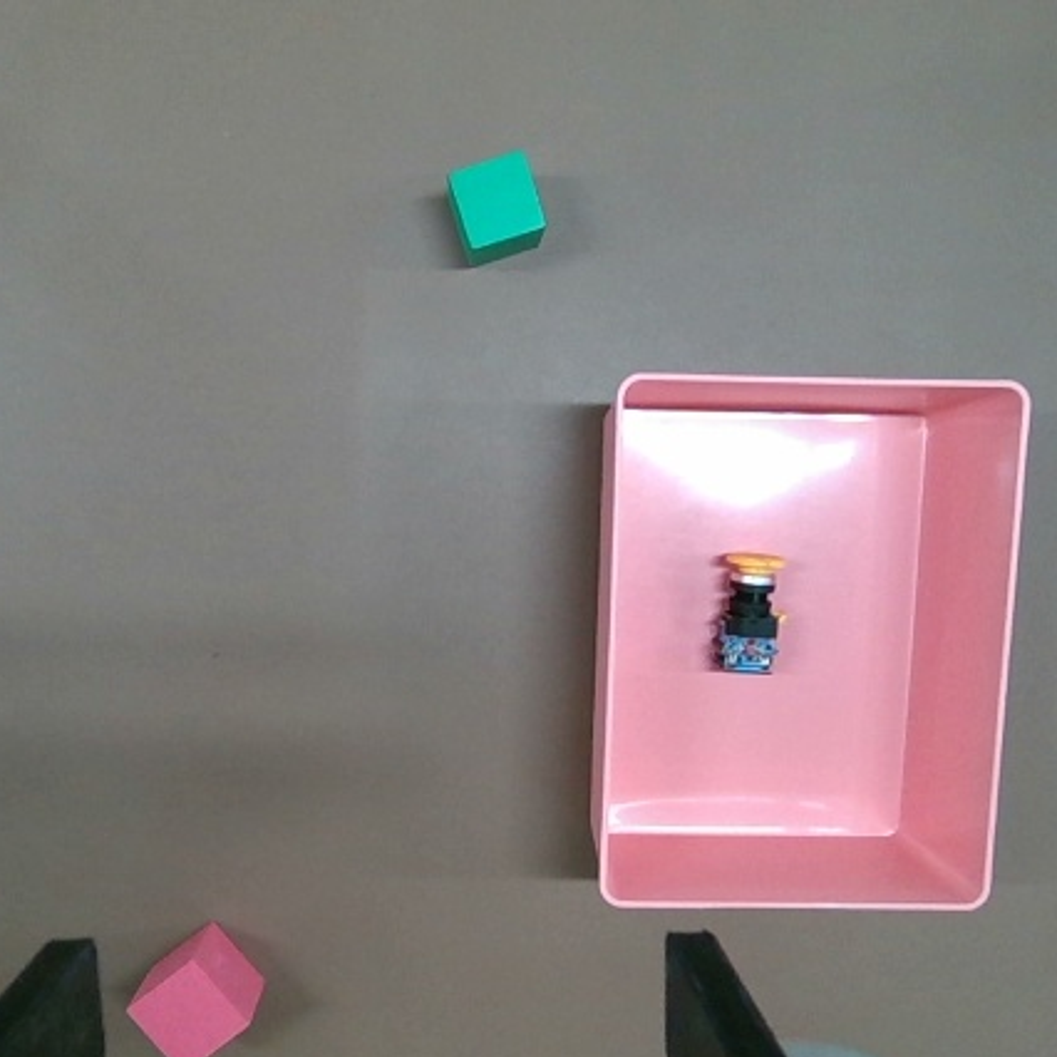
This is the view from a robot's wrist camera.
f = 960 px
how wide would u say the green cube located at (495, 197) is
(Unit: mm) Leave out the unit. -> 53
